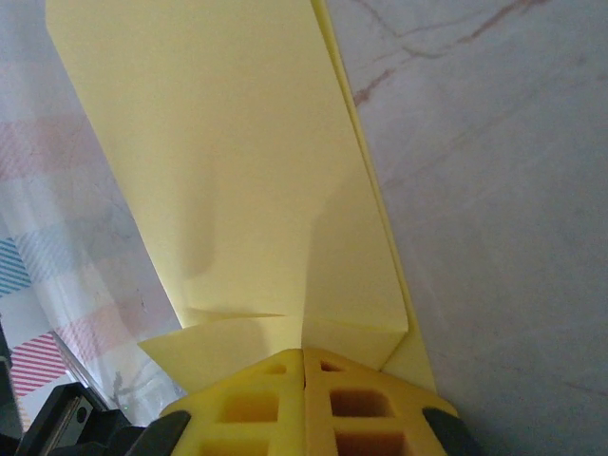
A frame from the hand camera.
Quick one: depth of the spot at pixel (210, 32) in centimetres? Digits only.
7.7
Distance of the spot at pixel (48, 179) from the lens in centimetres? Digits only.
23.4
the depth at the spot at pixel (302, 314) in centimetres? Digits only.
8.8
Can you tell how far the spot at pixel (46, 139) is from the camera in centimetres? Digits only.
20.5
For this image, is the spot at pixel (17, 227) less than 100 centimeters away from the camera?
Yep.
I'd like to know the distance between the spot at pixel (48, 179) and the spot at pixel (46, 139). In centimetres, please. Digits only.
3.8
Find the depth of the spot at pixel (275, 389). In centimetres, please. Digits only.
7.1
